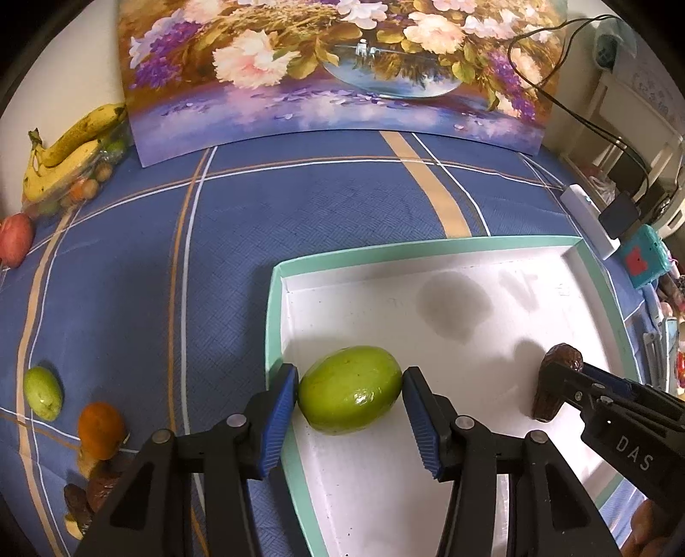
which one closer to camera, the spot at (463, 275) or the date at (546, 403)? The date at (546, 403)
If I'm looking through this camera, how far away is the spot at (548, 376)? 129 millimeters
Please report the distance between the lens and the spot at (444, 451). 63 millimeters
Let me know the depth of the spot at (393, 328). 153 millimeters
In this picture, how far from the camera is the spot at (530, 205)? 236 millimeters
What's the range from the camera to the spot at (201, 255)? 163 millimeters
